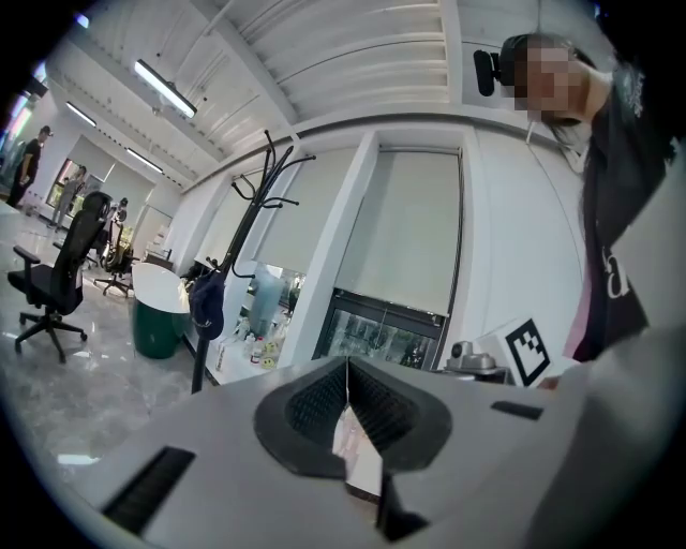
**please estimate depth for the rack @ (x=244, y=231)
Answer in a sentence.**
Along the camera's viewing axis, the rack @ (x=244, y=231) is 0.65 m out.

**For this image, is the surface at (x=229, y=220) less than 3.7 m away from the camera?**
yes

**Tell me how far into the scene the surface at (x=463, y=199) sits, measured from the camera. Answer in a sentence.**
The photo places the surface at (x=463, y=199) at a depth of 0.99 m.

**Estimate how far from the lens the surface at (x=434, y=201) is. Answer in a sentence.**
The surface at (x=434, y=201) has a depth from the camera of 1.07 m.

